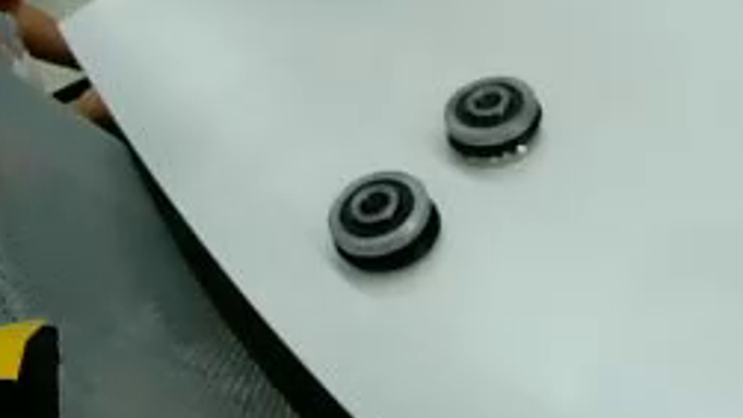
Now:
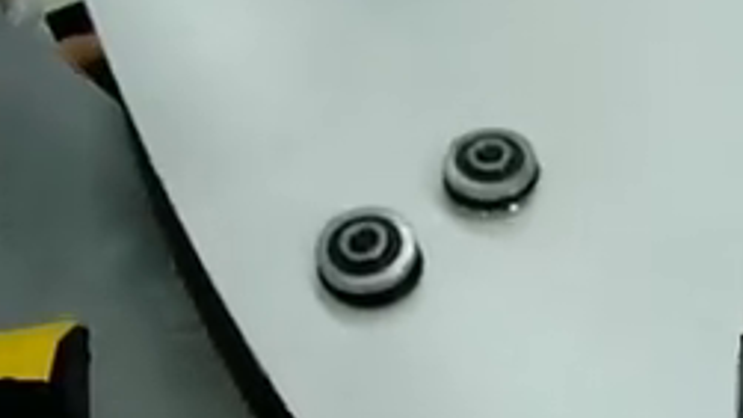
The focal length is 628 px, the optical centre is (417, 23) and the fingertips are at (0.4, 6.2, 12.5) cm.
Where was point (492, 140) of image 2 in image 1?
[490, 88]
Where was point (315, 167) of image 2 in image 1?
[315, 153]
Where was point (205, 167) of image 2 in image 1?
[209, 175]
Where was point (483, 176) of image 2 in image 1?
[485, 121]
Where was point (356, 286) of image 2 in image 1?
[372, 248]
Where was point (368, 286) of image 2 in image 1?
[384, 246]
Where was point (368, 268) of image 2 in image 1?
[382, 228]
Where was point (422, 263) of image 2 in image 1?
[437, 217]
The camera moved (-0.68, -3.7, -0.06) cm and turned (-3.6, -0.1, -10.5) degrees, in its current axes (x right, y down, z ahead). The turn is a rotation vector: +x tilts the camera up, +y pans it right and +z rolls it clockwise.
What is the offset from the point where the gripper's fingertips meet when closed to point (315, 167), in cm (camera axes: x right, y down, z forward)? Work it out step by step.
In image 1: (315, 153)
Lens distortion: small
Without the rotation = (315, 153) rotated by (3.6, 0.1, 10.5) degrees = (299, 92)
Disparity in y = 92 − 167 = -75 px
Pixels from centre = 92 − 23 = 69 px
Depth = (focal length × move down − pixels from centre × move ahead) / disparity = (628 × (-3.7) − 69 × (-0.06)) / (-75) = (-2323.6 − (-4.14)) / (-75) = -2319.46 / (-75) = 30.9 cm
Right of the camera ≈ -5.2 cm
Down from the camera ≈ 7.3 cm
Offset = (right, down, depth) − fingertips = (-5.2, 7.3, 30.9) − (0.4, 6.2, 12.5) = (-5.6, 1.1, 18.4) cm
Between the fingers? no
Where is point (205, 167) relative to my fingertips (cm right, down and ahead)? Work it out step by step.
In image 1: (209, 175)
Lens distortion: significant, but it mostly cancels in the depth
Without the rotation = (209, 175) rotated by (3.6, 0.1, 10.5) degrees = (192, 94)
Disparity in y = 94 − 167 = -73 px
Pixels from centre = 94 − 23 = 71 px
Depth = (focal length × move down − pixels from centre × move ahead) / disparity = (628 × (-3.7) − 71 × (-0.06)) / (-73) = (-2323.6 − (-4.26)) / (-73) = -2319.34 / (-73) = 31.8 cm
Right of the camera ≈ -11.4 cm
Down from the camera ≈ 7.8 cm
Offset = (right, down, depth) − fingertips = (-11.4, 7.8, 31.8) − (0.4, 6.2, 12.5) = (-11.8, 1.6, 19.3) cm
Between the fingers? no
